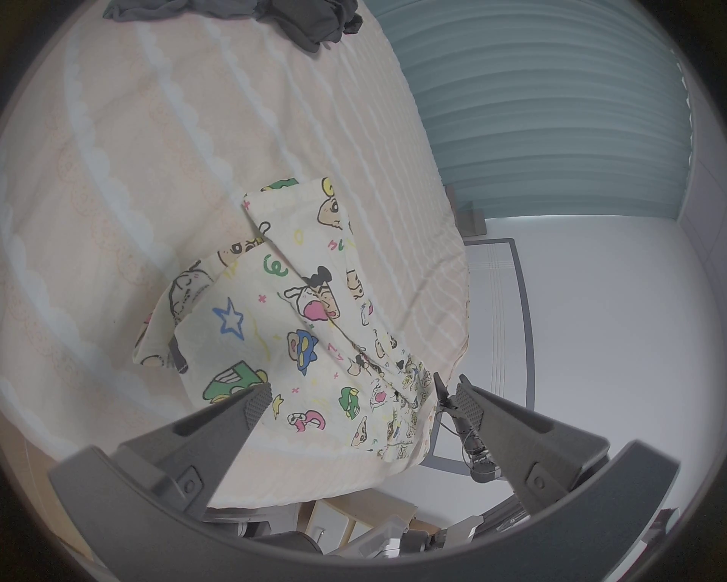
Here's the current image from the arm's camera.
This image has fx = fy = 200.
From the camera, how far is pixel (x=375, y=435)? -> Around 0.290 m.
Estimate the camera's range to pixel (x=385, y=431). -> Around 0.317 m.
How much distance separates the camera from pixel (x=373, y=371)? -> Around 0.277 m.
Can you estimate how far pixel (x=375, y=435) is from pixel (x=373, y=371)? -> Around 0.130 m.
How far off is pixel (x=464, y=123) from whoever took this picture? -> Around 0.960 m.
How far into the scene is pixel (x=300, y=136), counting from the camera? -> Around 0.185 m.
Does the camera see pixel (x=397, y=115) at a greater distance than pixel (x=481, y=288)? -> No.
